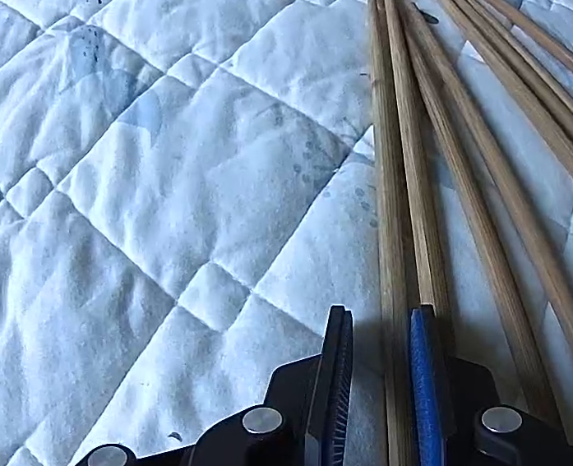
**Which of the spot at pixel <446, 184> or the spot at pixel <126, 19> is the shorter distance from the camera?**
It's the spot at pixel <446, 184>.

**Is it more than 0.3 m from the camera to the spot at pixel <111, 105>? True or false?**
False

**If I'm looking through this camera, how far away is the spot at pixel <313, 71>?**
0.186 m, roughly.

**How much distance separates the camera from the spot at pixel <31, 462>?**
I'd say 0.112 m.

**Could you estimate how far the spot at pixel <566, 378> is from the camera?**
The depth is 0.122 m.

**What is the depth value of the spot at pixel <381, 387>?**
I'd estimate 0.124 m.

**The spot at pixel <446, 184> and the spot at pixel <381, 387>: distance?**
My estimate is 0.070 m.

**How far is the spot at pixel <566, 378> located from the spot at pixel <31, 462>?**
About 0.147 m.

